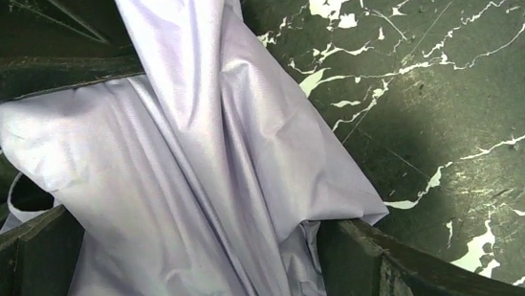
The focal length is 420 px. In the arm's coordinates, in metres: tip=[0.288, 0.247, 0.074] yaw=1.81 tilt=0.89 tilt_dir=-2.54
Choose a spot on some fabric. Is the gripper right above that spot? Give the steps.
Fabric: pixel (191, 158)
Going straight down, the gripper lands at: (196, 211)
Gap right in the image ~ 0.009 m
Gap up in the image ~ 0.020 m
Image right, in the arm's axes = (cos(yaw), sin(yaw)) = (cos(1.81), sin(1.81)) = (-0.237, 0.972)
Image up, in the arm's axes = (-sin(yaw), cos(yaw)) = (-0.972, -0.237)
Move = gap right * image right + gap up * image up = 0.009 * (-0.237, 0.972) + 0.020 * (-0.972, -0.237) = (-0.022, 0.004) m
Target = tip + move = (0.288, 0.247) + (-0.022, 0.004) = (0.266, 0.251) m
Distance to move = sqrt((-0.022)**2 + 0.004**2) = 0.022 m
Lined up (within 0.02 m)? 0.022 >= 0.02, so no
